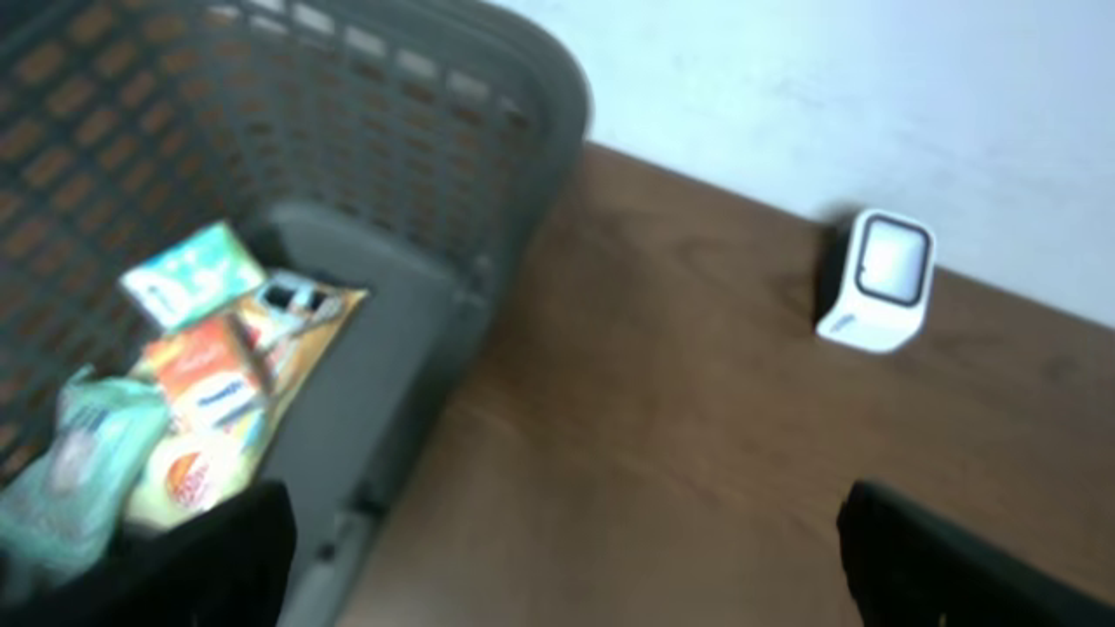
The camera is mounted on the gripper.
**Would the snack bag at <202, 272> turn out narrow enough for fingers spreading to 20 mm? True or false?**
False.

**Considering only horizontal position, should the grey basket at <358, 124> be moved right or left to be centred in the frame?**
Right.

**I need the image direction: is the grey basket at <358, 124> up or down from the snack bag at <202, 272> in this shot?**
Up.

